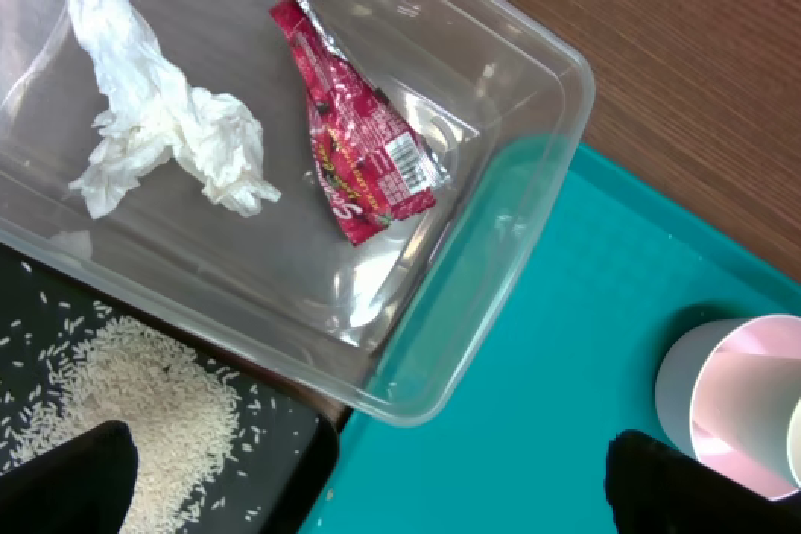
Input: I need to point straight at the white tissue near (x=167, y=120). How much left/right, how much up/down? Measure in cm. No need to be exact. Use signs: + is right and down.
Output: [-10, -3]
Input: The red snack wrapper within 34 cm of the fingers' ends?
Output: yes
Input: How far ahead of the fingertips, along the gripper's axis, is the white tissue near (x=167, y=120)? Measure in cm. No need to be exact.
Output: 18
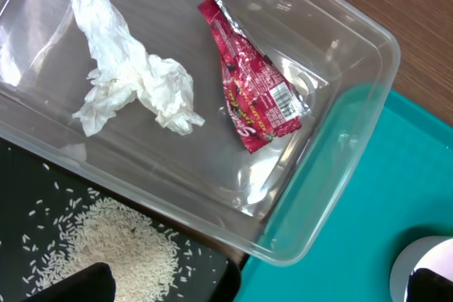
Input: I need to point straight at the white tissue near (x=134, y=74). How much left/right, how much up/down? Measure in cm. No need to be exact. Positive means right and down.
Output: [-10, -3]
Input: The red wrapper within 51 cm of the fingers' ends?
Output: yes
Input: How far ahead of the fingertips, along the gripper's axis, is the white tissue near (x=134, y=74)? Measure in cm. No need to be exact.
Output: 18
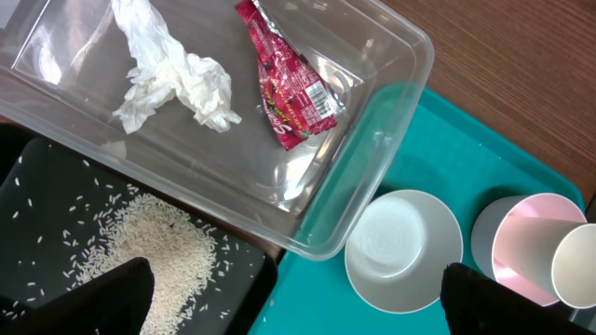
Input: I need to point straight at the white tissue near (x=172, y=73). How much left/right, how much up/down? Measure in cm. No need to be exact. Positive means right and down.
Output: [-10, -3]
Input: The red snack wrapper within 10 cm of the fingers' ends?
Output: no
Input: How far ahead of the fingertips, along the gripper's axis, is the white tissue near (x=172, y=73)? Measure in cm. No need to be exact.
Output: 18
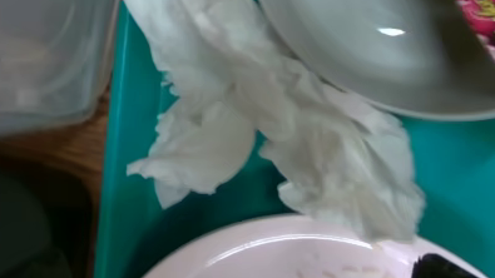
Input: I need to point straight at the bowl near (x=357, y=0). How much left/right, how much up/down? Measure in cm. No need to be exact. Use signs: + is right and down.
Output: [5, -5]
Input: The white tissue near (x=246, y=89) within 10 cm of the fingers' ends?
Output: yes
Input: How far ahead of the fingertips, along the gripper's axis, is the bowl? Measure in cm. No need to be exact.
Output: 10
